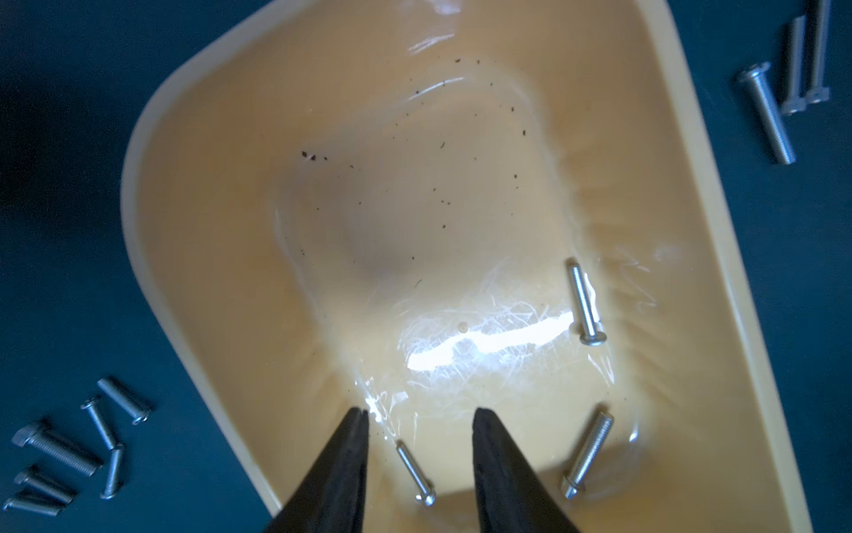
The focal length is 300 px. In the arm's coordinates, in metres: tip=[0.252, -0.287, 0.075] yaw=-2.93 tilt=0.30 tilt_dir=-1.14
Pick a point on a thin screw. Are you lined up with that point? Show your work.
Thin screw: at (599, 430)
Where the gripper would land: (430, 337)
Gap right in the image ≈ 0.089 m
Gap up in the image ≈ -0.044 m
Image right, in the arm's axes = (cos(yaw), sin(yaw)) = (cos(-2.93), sin(-2.93)) = (-0.978, -0.210)
Image up, in the arm's axes = (-sin(yaw), cos(yaw)) = (0.210, -0.978)
Move = gap right × image right + gap up × image up = 0.089 × (-0.978, -0.210) + (-0.044) × (0.210, -0.978) = (-0.096, 0.024) m
Target = tip + move = (0.252, -0.287) + (-0.096, 0.024) = (0.156, -0.263) m
Distance to move = √((-0.096)² + 0.024²) = 0.099 m
Lined up (within 0.02 m)? 0.099 ≥ 0.02, so no
